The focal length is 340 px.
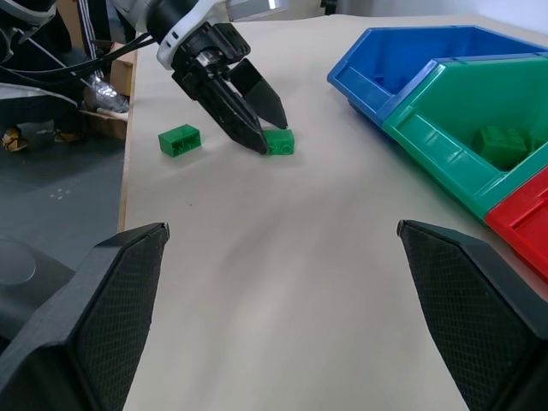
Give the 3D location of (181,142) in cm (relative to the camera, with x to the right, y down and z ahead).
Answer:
(-7.3, -5.2, 28.4)

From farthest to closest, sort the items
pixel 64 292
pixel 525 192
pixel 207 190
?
pixel 207 190
pixel 525 192
pixel 64 292

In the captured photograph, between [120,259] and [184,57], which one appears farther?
[184,57]

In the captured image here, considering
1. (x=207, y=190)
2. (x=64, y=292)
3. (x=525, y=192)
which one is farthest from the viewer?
(x=207, y=190)

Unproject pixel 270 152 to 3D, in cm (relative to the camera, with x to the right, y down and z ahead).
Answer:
(0.1, -4.4, 29.1)

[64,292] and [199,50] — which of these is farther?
[199,50]

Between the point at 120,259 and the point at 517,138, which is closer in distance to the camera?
the point at 120,259

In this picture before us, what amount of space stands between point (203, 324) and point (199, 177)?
0.13 metres

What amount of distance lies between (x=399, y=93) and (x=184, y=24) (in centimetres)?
17.7

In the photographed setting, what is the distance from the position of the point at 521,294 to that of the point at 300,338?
123mm

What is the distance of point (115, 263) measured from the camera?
0.227 ft

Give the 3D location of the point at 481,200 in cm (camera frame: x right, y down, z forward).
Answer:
(13.2, -0.2, 20.9)

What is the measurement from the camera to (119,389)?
6.8cm

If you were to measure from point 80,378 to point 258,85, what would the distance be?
0.30m

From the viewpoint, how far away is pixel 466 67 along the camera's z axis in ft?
0.85

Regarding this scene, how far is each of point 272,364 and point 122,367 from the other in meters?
0.10

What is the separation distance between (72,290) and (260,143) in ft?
0.75

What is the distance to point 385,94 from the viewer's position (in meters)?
0.30

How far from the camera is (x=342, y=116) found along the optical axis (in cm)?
35.6

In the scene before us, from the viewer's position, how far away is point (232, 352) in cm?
16.2

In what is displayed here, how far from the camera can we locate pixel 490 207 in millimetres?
203

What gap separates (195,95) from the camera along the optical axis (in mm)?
278

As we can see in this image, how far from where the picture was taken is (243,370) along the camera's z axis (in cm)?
15.6
